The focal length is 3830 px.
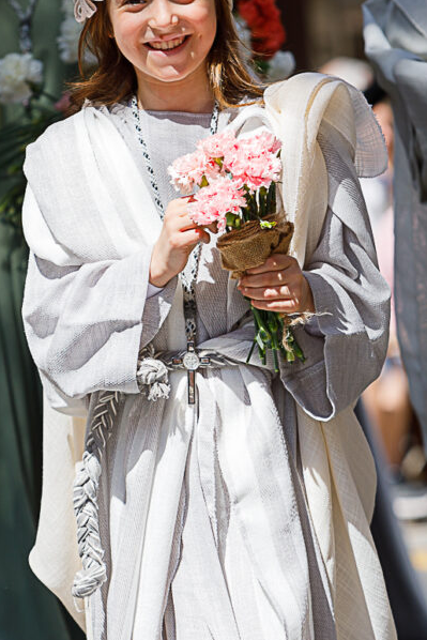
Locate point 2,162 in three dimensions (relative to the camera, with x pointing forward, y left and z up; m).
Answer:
(10.42, 0.57, 0.43)

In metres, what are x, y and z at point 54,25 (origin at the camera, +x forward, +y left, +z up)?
(10.60, 0.44, 0.82)

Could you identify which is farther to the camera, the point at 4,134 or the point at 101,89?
the point at 4,134

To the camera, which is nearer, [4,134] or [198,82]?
[198,82]

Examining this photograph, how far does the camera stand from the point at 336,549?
807 centimetres

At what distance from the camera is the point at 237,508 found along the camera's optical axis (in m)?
7.75

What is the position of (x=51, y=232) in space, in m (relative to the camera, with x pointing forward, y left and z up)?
(8.00, 0.34, 0.18)

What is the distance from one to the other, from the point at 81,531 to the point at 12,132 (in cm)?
280

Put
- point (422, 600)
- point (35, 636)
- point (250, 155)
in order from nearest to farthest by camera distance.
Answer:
point (250, 155) < point (35, 636) < point (422, 600)

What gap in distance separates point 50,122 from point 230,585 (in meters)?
2.89

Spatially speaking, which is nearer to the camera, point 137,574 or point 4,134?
point 137,574

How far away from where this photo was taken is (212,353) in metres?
7.84

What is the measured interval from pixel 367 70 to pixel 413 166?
1459 centimetres

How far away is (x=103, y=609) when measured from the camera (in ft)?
25.7

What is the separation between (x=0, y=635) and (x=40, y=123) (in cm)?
140

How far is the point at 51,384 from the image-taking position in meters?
8.00

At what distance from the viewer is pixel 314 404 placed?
7828 mm

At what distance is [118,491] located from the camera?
7.88 metres

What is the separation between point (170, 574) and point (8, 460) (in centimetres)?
269

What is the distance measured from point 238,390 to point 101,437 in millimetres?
331

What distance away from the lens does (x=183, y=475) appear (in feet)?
25.3

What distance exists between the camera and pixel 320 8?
4998cm

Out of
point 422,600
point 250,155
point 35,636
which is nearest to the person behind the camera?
point 250,155
